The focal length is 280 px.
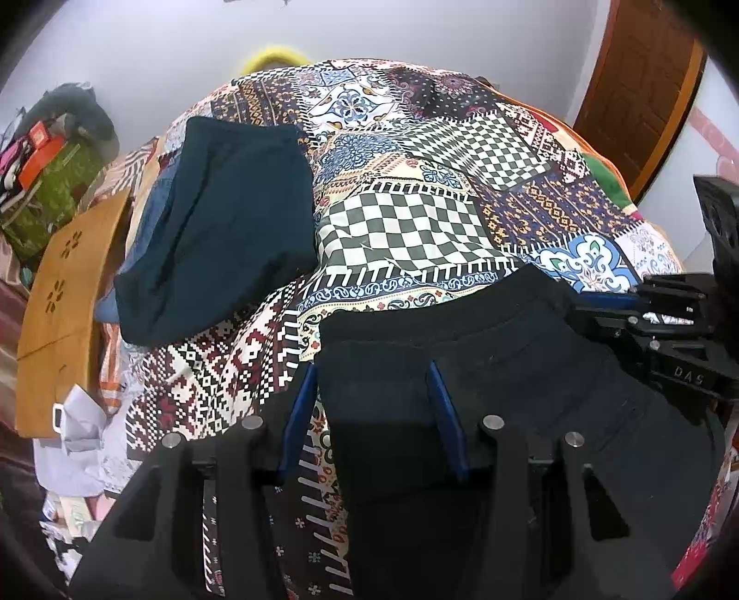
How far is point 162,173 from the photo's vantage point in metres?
0.307

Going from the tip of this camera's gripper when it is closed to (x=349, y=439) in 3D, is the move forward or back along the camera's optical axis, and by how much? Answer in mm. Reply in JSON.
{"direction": "back", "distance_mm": 31}

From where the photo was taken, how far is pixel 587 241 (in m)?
0.273

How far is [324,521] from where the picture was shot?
0.099 m

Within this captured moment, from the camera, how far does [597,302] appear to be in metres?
0.151

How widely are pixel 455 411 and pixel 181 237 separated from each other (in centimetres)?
32.6

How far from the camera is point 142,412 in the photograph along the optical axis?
186 millimetres

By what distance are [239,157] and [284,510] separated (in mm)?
394

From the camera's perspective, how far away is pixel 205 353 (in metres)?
0.243

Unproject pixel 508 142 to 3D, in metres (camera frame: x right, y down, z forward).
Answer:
(0.240, -0.270, 0.398)

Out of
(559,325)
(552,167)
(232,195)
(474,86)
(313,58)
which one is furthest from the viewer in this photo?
(313,58)

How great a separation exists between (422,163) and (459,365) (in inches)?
9.44

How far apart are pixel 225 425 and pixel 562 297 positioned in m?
0.253

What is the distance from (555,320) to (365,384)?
0.130 meters

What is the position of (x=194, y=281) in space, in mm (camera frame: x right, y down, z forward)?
(-181, -17, 251)

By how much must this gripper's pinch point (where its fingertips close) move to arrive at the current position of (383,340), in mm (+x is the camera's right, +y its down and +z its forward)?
(7, -14, 9)

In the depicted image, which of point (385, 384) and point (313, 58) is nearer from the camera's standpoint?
point (385, 384)

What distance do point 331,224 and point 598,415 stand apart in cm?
24.4

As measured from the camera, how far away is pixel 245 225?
28.9 centimetres

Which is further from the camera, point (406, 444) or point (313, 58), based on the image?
point (313, 58)

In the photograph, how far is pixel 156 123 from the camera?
88.1cm

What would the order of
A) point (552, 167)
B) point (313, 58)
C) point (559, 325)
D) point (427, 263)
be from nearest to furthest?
point (559, 325), point (427, 263), point (552, 167), point (313, 58)

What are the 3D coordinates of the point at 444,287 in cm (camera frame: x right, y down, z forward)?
(5.1, -0.7, 19.5)

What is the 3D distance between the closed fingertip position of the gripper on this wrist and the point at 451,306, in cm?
6.3

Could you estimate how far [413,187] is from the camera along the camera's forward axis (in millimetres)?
264

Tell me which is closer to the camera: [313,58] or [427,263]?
[427,263]

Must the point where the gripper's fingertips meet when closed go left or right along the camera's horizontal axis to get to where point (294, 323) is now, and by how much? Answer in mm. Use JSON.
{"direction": "left", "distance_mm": 49}
